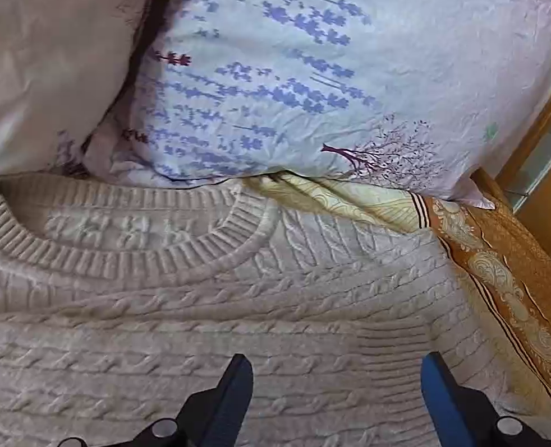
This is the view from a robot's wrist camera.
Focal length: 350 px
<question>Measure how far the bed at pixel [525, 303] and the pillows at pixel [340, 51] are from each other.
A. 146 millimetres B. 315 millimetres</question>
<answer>B</answer>
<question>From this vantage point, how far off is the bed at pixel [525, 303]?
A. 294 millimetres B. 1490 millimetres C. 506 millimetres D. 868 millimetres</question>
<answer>A</answer>
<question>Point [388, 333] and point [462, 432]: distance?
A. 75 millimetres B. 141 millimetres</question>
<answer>B</answer>
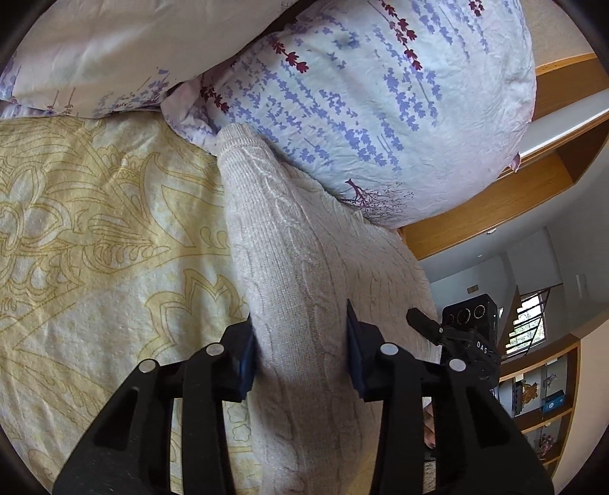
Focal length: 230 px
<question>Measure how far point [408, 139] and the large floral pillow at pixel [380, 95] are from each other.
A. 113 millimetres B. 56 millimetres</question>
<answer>B</answer>
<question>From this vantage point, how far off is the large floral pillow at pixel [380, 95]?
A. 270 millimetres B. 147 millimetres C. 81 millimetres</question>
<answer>B</answer>
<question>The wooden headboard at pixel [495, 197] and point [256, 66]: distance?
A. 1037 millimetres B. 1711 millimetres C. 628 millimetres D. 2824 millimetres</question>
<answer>B</answer>
